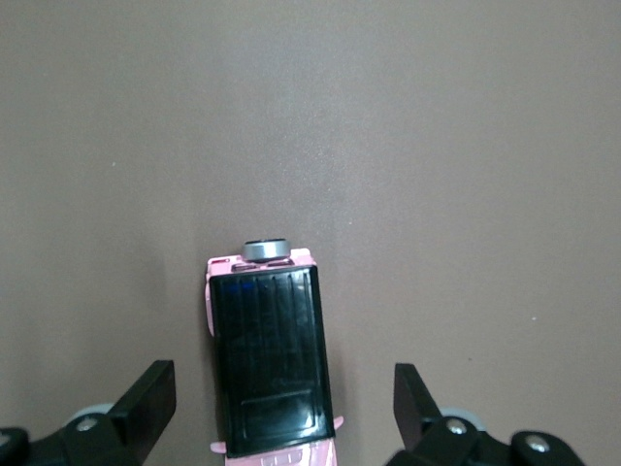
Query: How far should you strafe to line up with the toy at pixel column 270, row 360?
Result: Left 0.7 centimetres.
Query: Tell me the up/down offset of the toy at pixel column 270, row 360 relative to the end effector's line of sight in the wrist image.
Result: Up 0.7 centimetres.
